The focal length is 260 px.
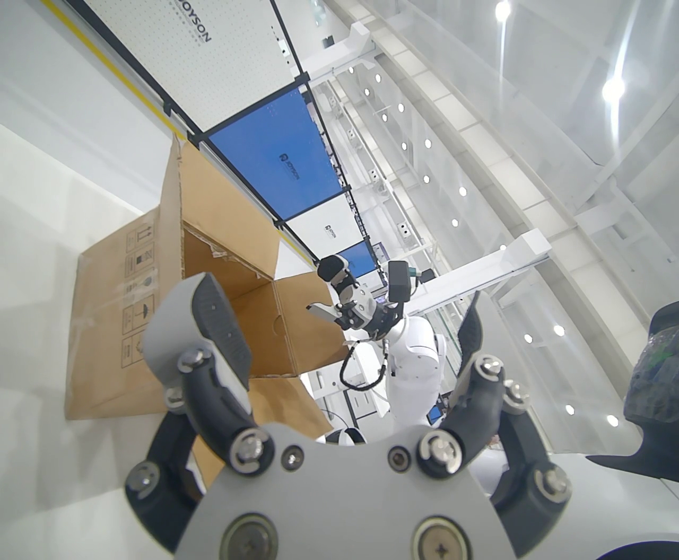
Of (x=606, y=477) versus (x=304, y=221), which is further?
(x=304, y=221)

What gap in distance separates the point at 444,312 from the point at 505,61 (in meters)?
5.591

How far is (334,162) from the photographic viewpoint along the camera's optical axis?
9.687ft

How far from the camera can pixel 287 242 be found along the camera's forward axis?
367.8 centimetres

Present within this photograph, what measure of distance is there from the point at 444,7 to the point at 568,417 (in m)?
9.194

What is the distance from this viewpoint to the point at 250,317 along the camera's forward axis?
1.902 feet

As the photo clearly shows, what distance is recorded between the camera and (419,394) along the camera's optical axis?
0.480 meters

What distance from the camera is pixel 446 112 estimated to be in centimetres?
549.0

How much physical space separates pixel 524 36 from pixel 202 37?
16.765 feet

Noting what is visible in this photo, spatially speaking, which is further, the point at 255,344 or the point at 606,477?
the point at 255,344

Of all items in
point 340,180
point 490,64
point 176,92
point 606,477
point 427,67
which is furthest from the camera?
point 427,67

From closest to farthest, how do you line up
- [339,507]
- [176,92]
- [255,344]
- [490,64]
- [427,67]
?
[339,507], [255,344], [176,92], [490,64], [427,67]

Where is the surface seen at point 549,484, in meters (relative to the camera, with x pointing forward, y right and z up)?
(0.061, 0.053, -0.054)

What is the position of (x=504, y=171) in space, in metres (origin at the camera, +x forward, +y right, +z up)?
(4.901, 3.098, 2.148)

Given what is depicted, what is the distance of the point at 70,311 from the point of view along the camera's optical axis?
1.039ft

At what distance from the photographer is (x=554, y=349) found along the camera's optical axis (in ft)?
17.311

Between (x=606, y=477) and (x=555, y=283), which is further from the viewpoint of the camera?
(x=555, y=283)

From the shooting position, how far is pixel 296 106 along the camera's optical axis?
2.269m

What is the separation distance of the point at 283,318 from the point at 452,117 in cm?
654.5

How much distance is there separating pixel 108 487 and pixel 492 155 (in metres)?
6.375

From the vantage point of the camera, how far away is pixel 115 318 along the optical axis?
11.37 inches

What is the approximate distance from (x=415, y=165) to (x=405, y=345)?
25.675ft

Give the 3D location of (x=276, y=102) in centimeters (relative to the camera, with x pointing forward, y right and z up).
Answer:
(218.3, -62.9, 157.0)
